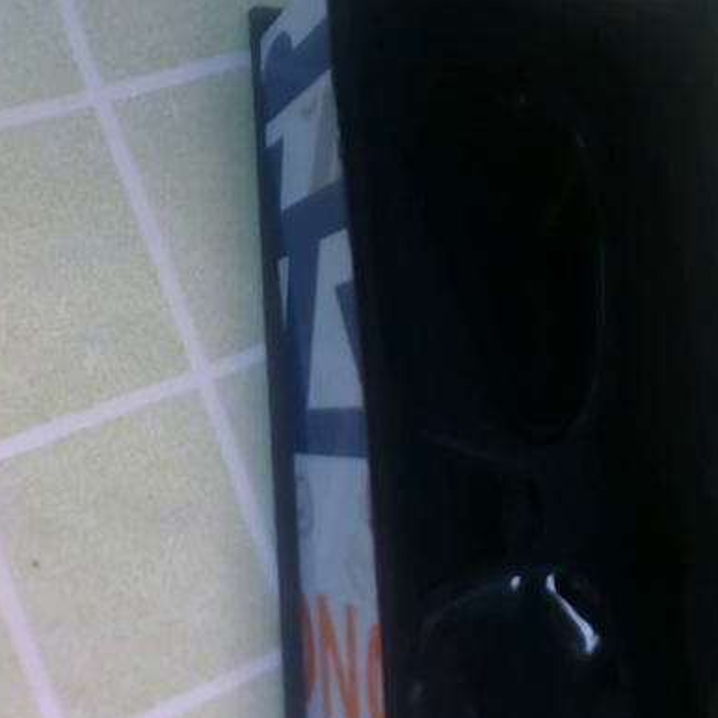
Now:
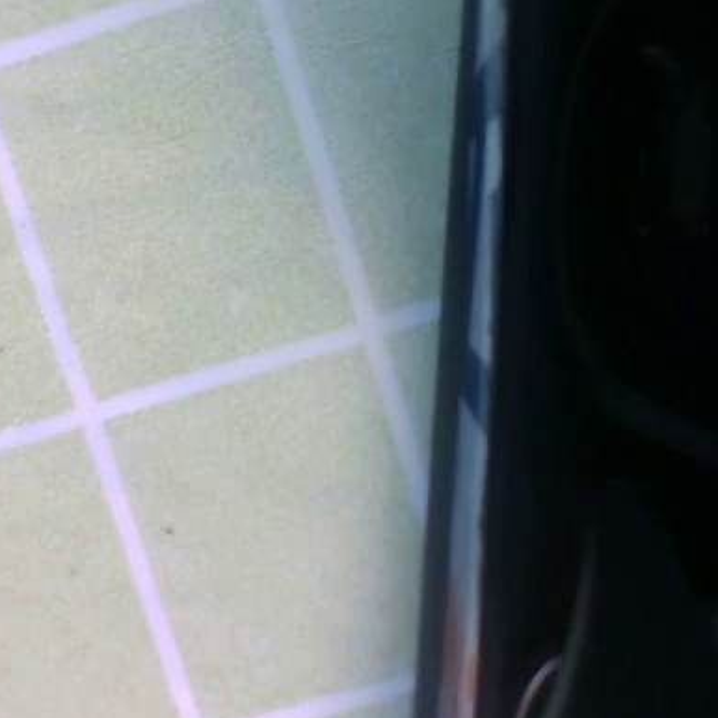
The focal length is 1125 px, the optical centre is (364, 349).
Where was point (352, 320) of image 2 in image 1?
[188, 369]
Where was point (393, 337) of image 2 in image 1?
[221, 380]
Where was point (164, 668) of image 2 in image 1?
[35, 692]
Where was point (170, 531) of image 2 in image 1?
[36, 564]
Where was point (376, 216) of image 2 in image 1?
[202, 286]
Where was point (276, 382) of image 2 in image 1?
[127, 424]
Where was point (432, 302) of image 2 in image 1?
[249, 351]
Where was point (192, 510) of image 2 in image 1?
[57, 543]
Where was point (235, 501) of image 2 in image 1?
[95, 531]
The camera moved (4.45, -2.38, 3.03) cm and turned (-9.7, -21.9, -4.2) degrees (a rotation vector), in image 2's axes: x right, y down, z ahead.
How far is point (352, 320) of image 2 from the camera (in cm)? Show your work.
Match in image 1: (188, 369)
Lens distortion: small
Corrected for the turn = (188, 369) rotated by (9.7, 21.9, 4.2) degrees = (631, 177)
Shift in x = 631 - 352 = 279 px
Pixels from centre = 631 - 364 = 267 px
Depth = (focal length × move right - pixels from centre × move ahead) / shift = (1125 × 4.45 - 267 × 3.03) / 279 = (5006.25 - 809.01) / 279 = 4197.24 / 279 = 15.0 cm
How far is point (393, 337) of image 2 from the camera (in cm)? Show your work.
Match in image 1: (221, 380)
Lens distortion: small
Corrected for the turn = (221, 380) rotated by (9.7, 21.9, 4.2) degrees = (665, 190)
Shift in x = 665 - 393 = 272 px
Pixels from centre = 665 - 364 = 301 px
Depth = (focal length × move right - pixels from centre × move ahead) / shift = (1125 × 4.45 - 301 × 3.03) / 272 = (5006.25 - 912.03) / 272 = 4094.22 / 272 = 15.1 cm
